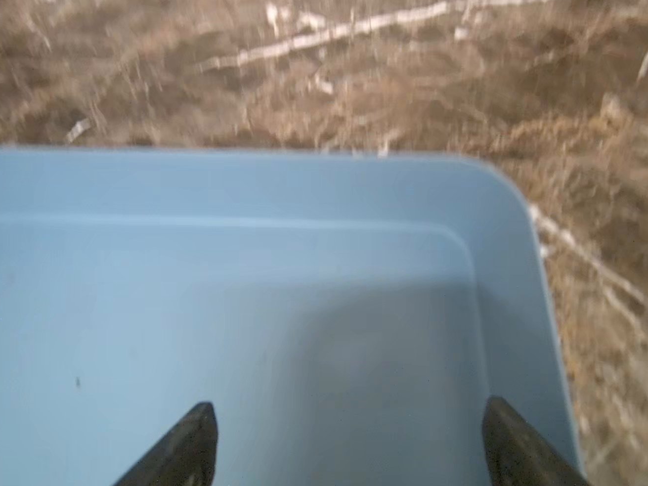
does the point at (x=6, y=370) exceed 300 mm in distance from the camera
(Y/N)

N.

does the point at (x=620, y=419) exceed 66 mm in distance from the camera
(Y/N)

Y.

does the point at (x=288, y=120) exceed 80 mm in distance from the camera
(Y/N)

Y.

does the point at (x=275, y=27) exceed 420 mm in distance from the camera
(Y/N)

N.

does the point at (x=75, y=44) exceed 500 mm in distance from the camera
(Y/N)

N.

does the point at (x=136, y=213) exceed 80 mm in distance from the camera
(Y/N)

Y.

